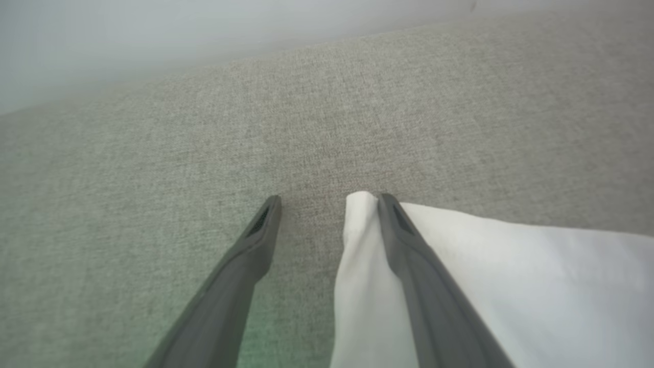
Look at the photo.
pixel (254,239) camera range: 8.5 centimeters.
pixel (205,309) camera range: 6.3 centimeters.
